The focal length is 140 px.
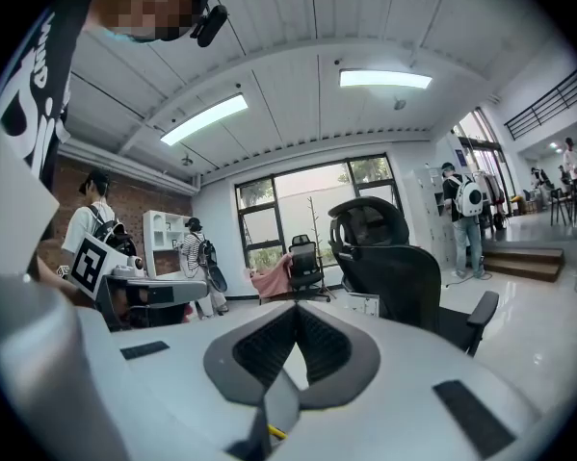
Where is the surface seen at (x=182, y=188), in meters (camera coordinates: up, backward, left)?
(0.911, -2.703, 2.284)

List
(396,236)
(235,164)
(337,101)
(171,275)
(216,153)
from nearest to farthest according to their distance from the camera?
(396,236), (337,101), (171,275), (216,153), (235,164)

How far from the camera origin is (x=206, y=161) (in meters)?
2.668

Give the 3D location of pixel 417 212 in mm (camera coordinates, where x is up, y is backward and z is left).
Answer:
(332, -2045, -2284)

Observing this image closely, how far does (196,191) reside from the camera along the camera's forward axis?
119.18 inches

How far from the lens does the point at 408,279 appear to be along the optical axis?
283 mm

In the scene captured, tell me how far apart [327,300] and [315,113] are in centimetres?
298.8

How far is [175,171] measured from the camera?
2.662 metres

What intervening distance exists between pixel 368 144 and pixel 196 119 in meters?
3.019

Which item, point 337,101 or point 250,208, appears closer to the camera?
point 337,101

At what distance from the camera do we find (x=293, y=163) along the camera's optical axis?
2864mm

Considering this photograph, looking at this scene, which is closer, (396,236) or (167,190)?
(396,236)

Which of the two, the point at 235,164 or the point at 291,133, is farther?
the point at 235,164

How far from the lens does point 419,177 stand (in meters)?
1.866

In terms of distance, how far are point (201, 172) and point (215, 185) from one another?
1.471 feet

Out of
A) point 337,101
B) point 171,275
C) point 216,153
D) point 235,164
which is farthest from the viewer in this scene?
point 235,164

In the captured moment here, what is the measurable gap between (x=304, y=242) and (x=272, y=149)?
1997 millimetres

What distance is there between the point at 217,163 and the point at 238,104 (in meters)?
1.877

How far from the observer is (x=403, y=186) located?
7.633ft

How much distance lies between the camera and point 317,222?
9.765ft

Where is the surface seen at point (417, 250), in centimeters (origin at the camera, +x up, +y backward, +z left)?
(-4.3, -24.3, -27.2)

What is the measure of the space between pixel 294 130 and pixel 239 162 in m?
1.390

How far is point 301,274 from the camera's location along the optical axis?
2.559 m
